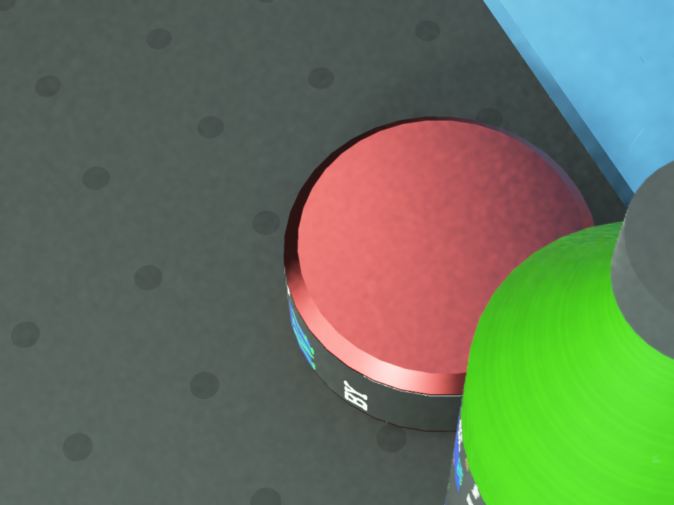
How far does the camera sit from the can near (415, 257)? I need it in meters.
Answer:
approximately 0.369 meters
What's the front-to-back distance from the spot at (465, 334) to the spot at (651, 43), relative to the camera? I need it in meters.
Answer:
approximately 0.072 meters
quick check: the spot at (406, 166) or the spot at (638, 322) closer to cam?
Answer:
the spot at (638, 322)
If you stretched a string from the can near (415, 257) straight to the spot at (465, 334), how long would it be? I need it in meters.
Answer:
approximately 0.026 meters
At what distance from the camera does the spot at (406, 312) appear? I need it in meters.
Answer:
approximately 0.361 meters
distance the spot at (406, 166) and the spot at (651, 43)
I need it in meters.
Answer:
approximately 0.101 meters
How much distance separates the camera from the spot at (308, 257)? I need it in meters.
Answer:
approximately 0.369 meters
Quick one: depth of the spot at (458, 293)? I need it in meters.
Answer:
approximately 0.363 meters
